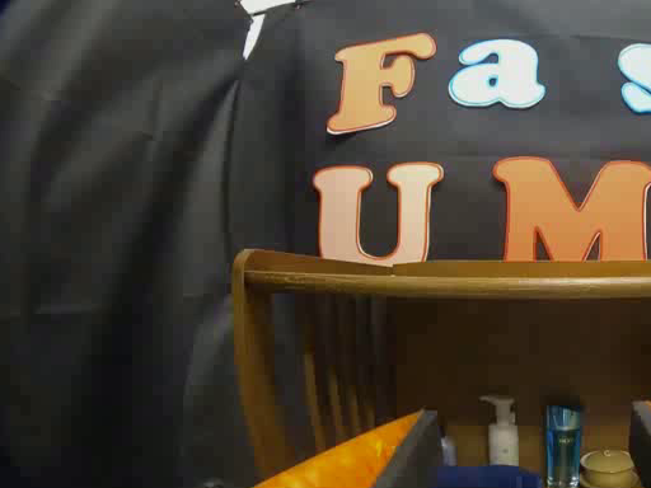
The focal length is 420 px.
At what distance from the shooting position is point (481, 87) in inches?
34.18

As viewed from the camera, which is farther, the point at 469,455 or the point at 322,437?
the point at 469,455

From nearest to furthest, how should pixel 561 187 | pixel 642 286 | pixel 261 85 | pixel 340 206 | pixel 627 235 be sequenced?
pixel 642 286
pixel 627 235
pixel 561 187
pixel 340 206
pixel 261 85

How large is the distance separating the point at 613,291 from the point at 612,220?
23.34 inches

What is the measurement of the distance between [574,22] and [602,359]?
0.966m

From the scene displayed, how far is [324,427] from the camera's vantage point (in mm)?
404

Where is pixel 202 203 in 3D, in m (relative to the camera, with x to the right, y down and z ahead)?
(-0.333, -0.112, 1.058)

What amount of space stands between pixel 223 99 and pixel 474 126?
2.469ft

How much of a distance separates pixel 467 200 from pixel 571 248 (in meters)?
0.244

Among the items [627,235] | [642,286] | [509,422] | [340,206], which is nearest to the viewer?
[642,286]

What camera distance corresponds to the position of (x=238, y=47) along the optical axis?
1248 mm

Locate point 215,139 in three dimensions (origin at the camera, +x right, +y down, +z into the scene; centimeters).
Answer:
(-33.6, -31.6, 111.9)

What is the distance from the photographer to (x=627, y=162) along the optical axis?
66.9cm

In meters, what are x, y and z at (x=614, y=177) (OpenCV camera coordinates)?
(0.562, -0.163, 0.672)

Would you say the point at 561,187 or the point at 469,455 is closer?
the point at 469,455

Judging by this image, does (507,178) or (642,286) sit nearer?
(642,286)

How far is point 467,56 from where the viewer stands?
2.979ft

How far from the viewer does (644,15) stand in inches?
28.35

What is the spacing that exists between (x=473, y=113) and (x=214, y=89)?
0.769m

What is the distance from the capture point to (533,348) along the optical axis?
1.745 ft

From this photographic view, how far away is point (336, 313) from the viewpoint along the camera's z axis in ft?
1.545

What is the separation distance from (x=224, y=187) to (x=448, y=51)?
0.703 metres

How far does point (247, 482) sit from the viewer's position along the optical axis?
0.915m
